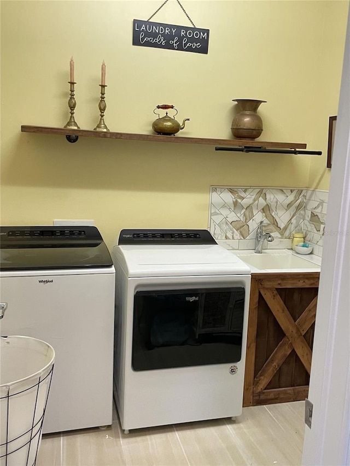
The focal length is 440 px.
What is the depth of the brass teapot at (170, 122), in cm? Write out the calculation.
Endpoints: (154, 120), (189, 120)
Real size ≈ 20.9 cm
Apparent size = 189 - 154 = 35 px
Depth = focal length × real size / apparent size = 440 × 20.9 / 35 = 262.7 cm
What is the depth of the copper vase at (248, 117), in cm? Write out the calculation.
Endpoints: (248, 99), (248, 139)
Real size ≈ 25.6 cm
Apparent size = 139 - 99 = 40 px
Depth = focal length × real size / apparent size = 440 × 25.6 / 40 = 281.6 cm
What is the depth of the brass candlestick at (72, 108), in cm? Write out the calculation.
Endpoints: (72, 82), (72, 129)
Real size ≈ 27.0 cm
Apparent size = 129 - 82 = 47 px
Depth = focal length × real size / apparent size = 440 × 27.0 / 47 = 252.8 cm
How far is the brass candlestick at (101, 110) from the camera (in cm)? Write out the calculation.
Endpoints: (105, 85), (99, 131)
Real size ≈ 27.4 cm
Apparent size = √((105 - 99)² + (131 - 85)²) = 46 px
Depth = focal length × real size / apparent size = 440 × 27.4 / 46 = 262.1 cm
